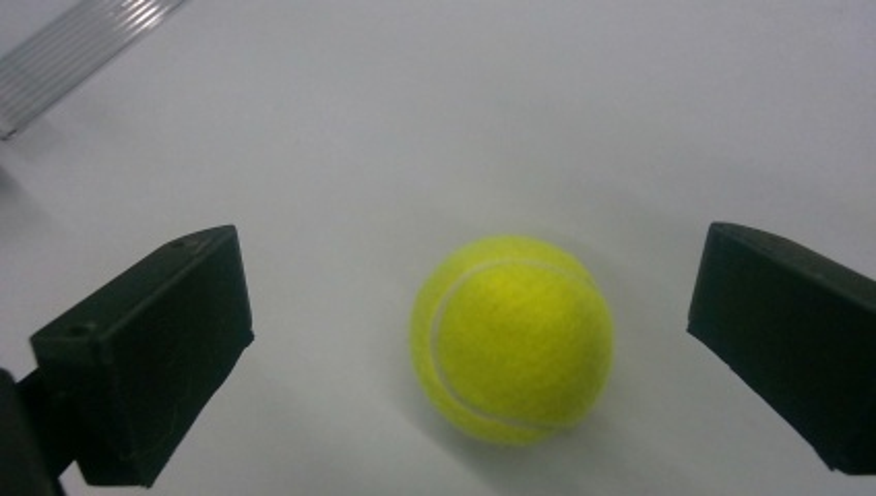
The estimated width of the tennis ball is 2.4 inches.
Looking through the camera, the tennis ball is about 4.6 inches away.
